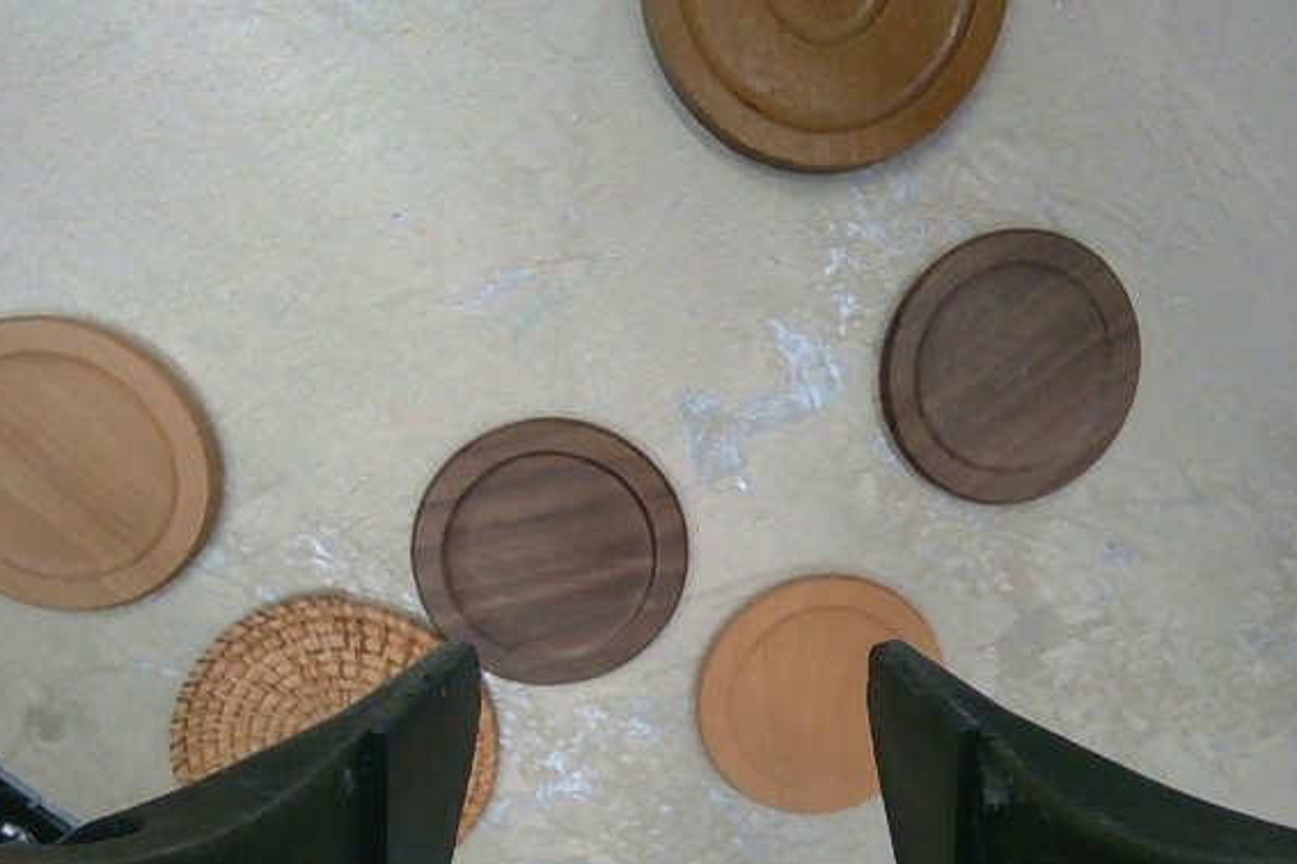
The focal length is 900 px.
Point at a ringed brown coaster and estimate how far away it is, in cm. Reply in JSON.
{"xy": [1009, 379], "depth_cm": 29.9}
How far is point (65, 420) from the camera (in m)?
0.268
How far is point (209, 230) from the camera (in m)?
0.264
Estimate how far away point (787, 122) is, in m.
0.267
